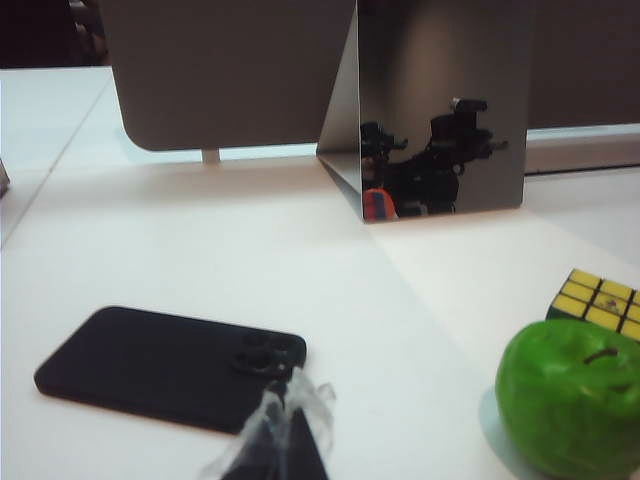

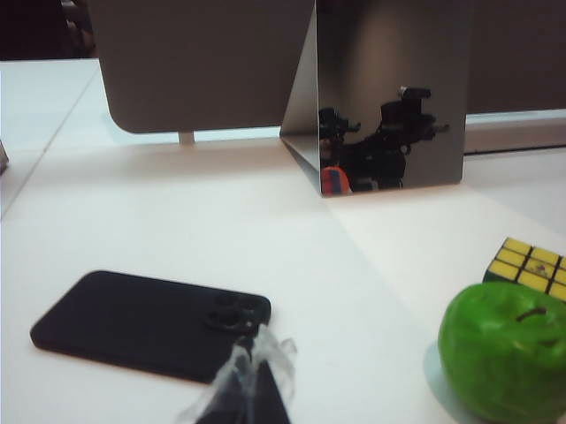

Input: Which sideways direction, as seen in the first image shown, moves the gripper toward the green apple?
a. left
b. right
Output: b.
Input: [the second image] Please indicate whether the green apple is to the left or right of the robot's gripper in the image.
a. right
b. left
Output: a.
